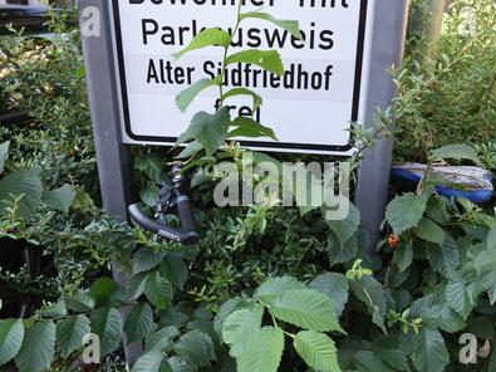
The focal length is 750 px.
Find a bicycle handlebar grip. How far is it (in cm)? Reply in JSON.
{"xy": [161, 228], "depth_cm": 123.8}
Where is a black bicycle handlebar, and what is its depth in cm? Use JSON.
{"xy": [166, 205], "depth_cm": 132.7}
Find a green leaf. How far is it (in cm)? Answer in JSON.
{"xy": [307, 311], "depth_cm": 109.3}
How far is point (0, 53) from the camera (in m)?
1.628
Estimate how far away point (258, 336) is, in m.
1.075
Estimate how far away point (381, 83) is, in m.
1.264
